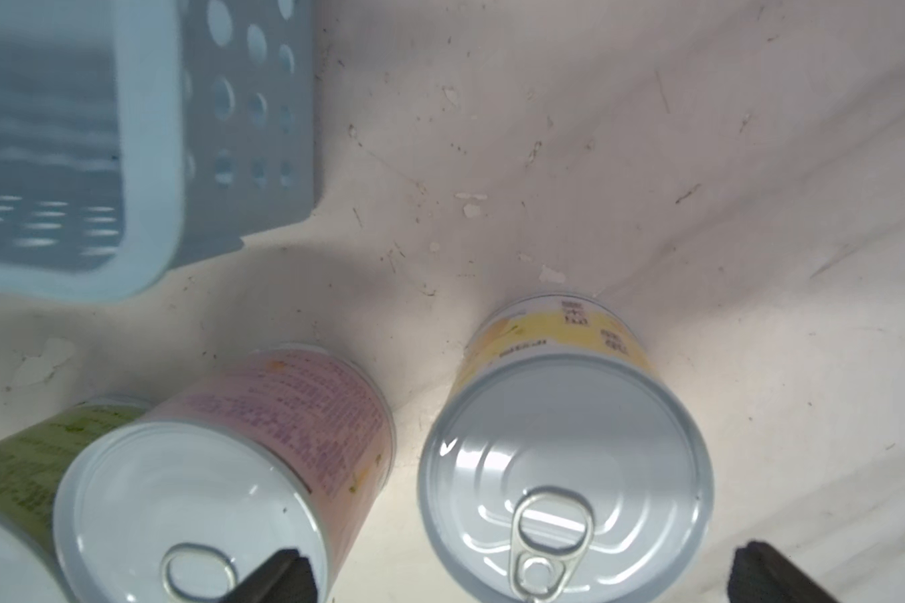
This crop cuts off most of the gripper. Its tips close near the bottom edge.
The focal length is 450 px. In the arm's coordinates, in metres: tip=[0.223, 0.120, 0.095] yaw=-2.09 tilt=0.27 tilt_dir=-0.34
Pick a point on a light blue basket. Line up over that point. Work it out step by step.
Light blue basket: pixel (99, 59)
Spot straight below the gripper: (525, 501)
Gap right in the image ≈ -0.147 m
Gap up in the image ≈ 0.115 m
Image right, in the arm's axes = (cos(yaw), sin(yaw)) = (cos(-2.09), sin(-2.09)) = (-0.496, -0.868)
Image up, in the arm's axes = (-sin(yaw), cos(yaw)) = (0.868, -0.496)
Move = gap right × image right + gap up × image up = -0.147 × (-0.496, -0.868) + 0.115 × (0.868, -0.496) = (0.173, 0.071) m
Goal = tip + move = (0.223, 0.120) + (0.173, 0.071) = (0.396, 0.191) m
Length of the move = √(0.173² + 0.071²) = 0.187 m
Lined up before the move (within 0.02 m)? 0.187 ≥ 0.02, so no
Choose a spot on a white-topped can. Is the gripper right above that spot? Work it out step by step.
White-topped can: pixel (563, 468)
Spot straight below the gripper: (525, 501)
Gap right in the image ≈ 0.010 m
Gap up in the image ≈ 0.009 m
Image right, in the arm's axes = (cos(yaw), sin(yaw)) = (cos(-2.09), sin(-2.09)) = (-0.496, -0.868)
Image up, in the arm's axes = (-sin(yaw), cos(yaw)) = (0.868, -0.496)
Move = gap right × image right + gap up × image up = 0.010 × (-0.496, -0.868) + 0.009 × (0.868, -0.496) = (0.003, -0.013) m
Goal = tip + move = (0.223, 0.120) + (0.003, -0.013) = (0.226, 0.107) m
Length of the move = √(0.003² + (-0.013)²) = 0.013 m
Lined up (within 0.02 m)? 0.013 < 0.02, so yes
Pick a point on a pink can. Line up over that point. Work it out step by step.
Pink can: pixel (251, 468)
Spot straight below the gripper: (525, 501)
Gap right in the image ≈ -0.070 m
Gap up in the image ≈ 0.008 m
Image right, in the arm's axes = (cos(yaw), sin(yaw)) = (cos(-2.09), sin(-2.09)) = (-0.496, -0.868)
Image up, in the arm's axes = (-sin(yaw), cos(yaw)) = (0.868, -0.496)
Move = gap right × image right + gap up × image up = -0.070 × (-0.496, -0.868) + 0.008 × (0.868, -0.496) = (0.042, 0.057) m
Goal = tip + move = (0.223, 0.120) + (0.042, 0.057) = (0.265, 0.177) m
Length of the move = √(0.042² + 0.057²) = 0.071 m
Lined up before the move (within 0.02 m)? 0.071 ≥ 0.02, so no
